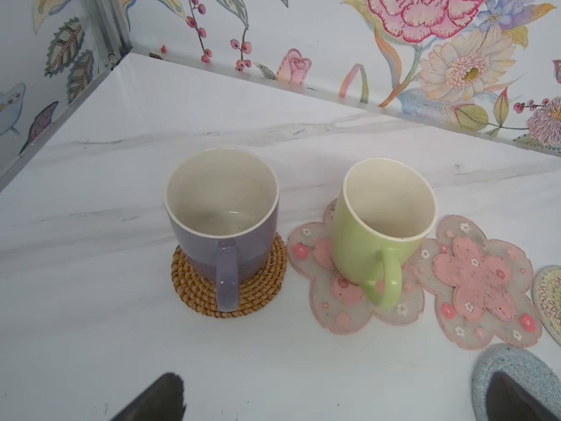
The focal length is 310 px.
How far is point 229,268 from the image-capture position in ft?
0.77

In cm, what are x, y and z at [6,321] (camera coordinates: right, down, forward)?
(-21.2, 8.2, 29.1)

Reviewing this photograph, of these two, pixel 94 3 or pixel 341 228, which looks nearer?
pixel 341 228

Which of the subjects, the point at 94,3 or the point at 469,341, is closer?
the point at 469,341

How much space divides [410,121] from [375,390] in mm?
377

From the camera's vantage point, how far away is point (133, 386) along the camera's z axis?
265 millimetres

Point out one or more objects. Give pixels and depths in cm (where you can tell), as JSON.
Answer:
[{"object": "lavender mug", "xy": [221, 213]}, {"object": "light green mug", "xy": [375, 232]}, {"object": "rattan coaster", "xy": [261, 290], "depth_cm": 30.6}, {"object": "pink flower coaster", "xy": [328, 311], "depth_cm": 29.9}]

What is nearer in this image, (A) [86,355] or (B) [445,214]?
(A) [86,355]

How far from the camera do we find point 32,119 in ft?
1.52

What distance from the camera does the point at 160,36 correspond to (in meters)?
0.54

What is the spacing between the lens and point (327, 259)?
0.33m

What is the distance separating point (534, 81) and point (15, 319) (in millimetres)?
683

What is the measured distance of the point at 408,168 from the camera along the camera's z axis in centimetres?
26.7

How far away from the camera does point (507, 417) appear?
74mm

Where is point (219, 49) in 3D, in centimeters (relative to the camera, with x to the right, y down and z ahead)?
(-9.1, -24.1, 52.9)

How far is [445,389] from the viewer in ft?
0.86

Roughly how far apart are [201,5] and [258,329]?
17.26 inches

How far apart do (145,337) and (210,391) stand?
7.0cm
